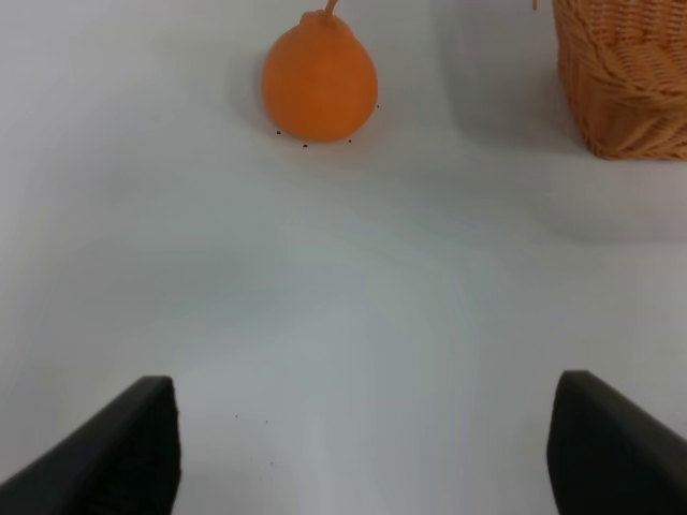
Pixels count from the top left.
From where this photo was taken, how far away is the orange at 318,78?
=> Roughly 435mm from the viewpoint.
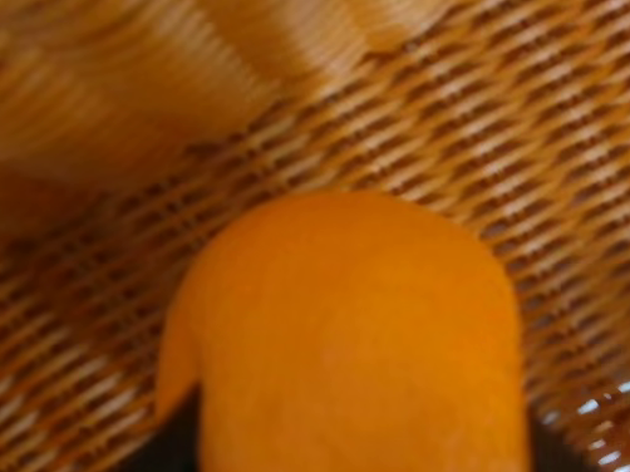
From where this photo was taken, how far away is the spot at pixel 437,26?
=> Roughly 173mm from the viewpoint.
